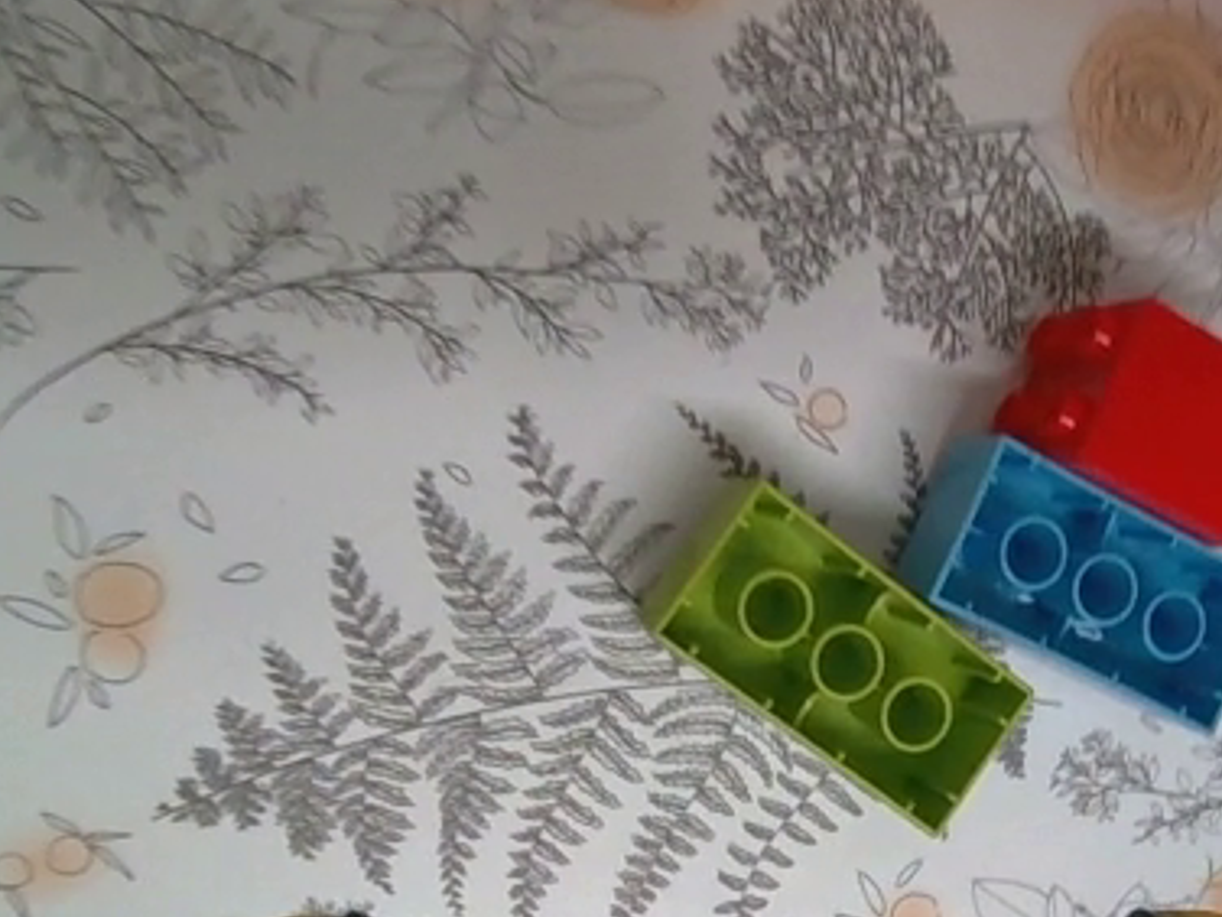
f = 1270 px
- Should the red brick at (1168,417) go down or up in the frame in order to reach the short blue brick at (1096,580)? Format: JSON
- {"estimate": "down"}
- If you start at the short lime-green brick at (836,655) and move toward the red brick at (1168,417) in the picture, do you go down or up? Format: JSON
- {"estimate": "up"}
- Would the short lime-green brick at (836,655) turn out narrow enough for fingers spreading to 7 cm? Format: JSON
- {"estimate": true}
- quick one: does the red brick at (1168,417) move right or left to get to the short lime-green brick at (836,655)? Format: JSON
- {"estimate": "left"}
